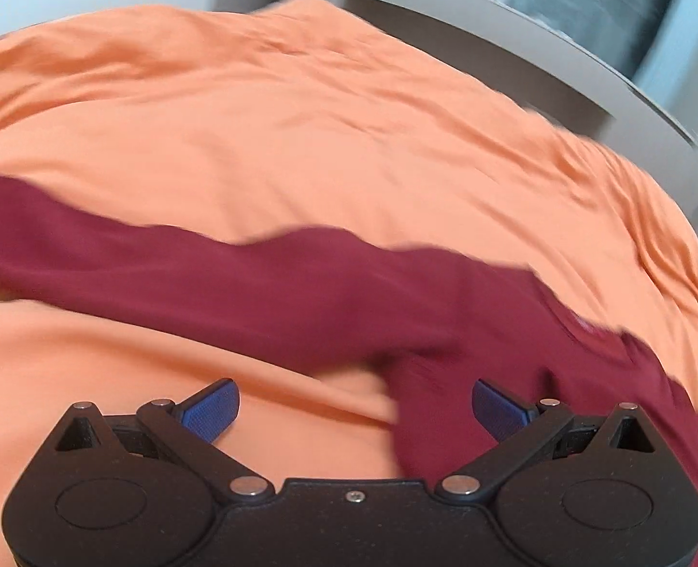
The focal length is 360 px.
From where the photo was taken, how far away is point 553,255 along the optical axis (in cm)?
42.9

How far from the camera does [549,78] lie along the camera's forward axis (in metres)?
1.278

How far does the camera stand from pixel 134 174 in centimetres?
28.5

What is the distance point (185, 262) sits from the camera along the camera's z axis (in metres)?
0.231

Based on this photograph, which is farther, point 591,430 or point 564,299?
point 564,299

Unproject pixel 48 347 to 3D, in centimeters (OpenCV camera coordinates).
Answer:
(-13.5, 2.7, 11.9)

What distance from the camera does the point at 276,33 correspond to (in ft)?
2.315

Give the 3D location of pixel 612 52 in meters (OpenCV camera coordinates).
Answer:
(1.699, -1.536, 1.513)

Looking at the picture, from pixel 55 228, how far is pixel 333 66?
772mm

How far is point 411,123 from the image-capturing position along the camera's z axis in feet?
2.062

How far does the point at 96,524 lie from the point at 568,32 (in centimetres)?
266.2

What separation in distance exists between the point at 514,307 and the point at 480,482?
0.979 ft

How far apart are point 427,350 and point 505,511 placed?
0.215 metres

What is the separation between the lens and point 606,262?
498 mm

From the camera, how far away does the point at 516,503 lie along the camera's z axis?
1.96 inches

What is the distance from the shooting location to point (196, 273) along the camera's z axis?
226mm

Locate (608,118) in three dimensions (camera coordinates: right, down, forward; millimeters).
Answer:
(1173, -769, 1206)

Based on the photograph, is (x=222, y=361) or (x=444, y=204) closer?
(x=222, y=361)

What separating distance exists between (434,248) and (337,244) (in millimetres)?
113

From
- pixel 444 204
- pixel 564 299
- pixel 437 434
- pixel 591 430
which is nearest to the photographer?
pixel 591 430

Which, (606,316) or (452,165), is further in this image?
(452,165)

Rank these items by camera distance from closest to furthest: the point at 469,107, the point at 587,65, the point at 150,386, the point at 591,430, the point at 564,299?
the point at 591,430, the point at 150,386, the point at 564,299, the point at 469,107, the point at 587,65

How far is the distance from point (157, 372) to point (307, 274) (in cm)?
13.5
